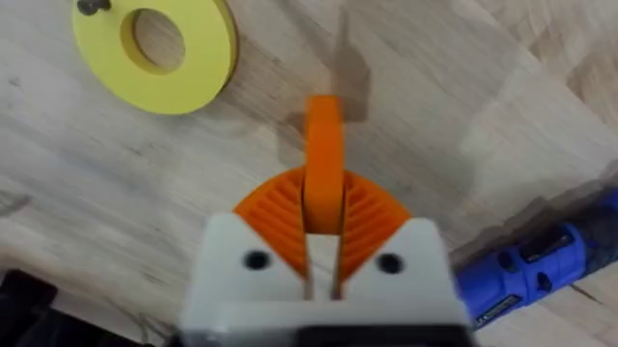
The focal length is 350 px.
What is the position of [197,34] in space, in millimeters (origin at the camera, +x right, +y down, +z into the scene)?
(-65, -76, 198)

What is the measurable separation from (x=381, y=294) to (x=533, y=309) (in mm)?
297

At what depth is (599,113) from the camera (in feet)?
0.751

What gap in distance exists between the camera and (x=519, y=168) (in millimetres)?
252

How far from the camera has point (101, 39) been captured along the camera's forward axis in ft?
0.663

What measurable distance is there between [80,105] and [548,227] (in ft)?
1.126

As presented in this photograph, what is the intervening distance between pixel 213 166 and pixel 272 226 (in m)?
0.121

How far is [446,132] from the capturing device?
0.240m

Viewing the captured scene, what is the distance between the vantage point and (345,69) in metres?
0.221

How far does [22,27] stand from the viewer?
8.50 inches

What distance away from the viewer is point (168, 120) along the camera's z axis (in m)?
0.245

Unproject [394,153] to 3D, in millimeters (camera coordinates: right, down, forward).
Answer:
(58, -10, 251)

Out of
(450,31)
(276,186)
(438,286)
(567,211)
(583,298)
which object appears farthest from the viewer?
(583,298)

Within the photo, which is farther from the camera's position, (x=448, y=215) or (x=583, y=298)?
(x=583, y=298)

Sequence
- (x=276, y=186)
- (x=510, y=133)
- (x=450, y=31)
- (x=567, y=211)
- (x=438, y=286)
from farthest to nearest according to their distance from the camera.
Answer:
(x=567, y=211)
(x=510, y=133)
(x=450, y=31)
(x=276, y=186)
(x=438, y=286)

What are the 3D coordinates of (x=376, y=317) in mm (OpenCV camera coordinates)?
(19, 46, 109)

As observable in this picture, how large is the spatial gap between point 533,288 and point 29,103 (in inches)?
14.97

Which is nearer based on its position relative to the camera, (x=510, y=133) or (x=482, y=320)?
(x=510, y=133)

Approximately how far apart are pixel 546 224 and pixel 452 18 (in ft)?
0.598

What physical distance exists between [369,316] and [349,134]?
6.01 inches

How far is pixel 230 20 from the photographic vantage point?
0.200 metres

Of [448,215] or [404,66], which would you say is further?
[448,215]

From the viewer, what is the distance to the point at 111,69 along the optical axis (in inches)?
8.32
